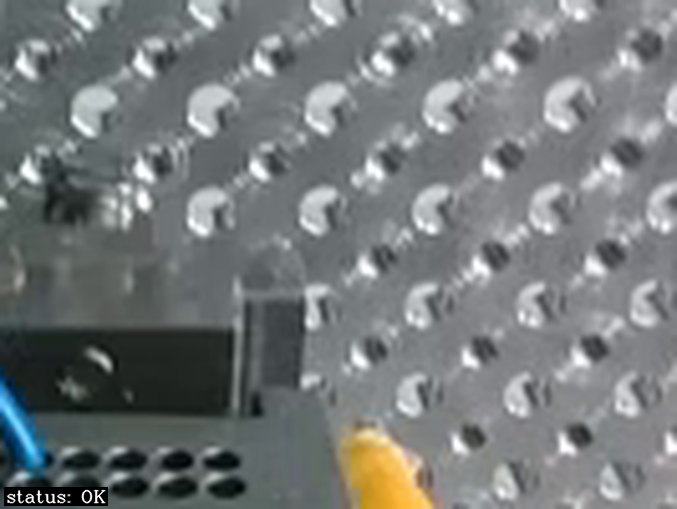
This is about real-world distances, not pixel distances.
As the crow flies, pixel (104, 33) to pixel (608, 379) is 5 inches.
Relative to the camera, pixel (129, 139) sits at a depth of 10 inches.
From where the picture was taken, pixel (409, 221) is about 11 inches away.
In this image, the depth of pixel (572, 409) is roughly 12 inches.
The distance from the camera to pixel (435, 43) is 10 inches.
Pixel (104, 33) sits 10 inches from the camera.
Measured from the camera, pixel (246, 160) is 11 inches away.
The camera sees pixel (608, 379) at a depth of 12 inches.
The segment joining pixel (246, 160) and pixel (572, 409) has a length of 3 inches.
